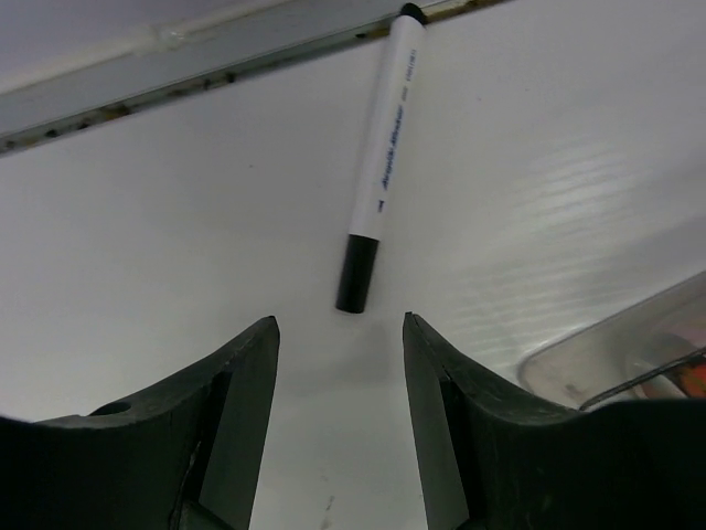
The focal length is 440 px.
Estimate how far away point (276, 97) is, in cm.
19.0
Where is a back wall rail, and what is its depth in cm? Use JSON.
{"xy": [166, 77], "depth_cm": 20.3}
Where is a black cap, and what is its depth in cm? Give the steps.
Position in the image: (356, 274)
Endpoints: (348, 311), (363, 236)
Span in pixels = sqrt((363 - 348)**2 + (311 - 236)**2) = 76 px
True span ~ 3.1 cm
Depth = focal length * true span / span in pixels = 440 * 3.1 / 76 = 17.9 cm
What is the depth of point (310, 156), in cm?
18.7
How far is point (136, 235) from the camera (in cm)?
19.7
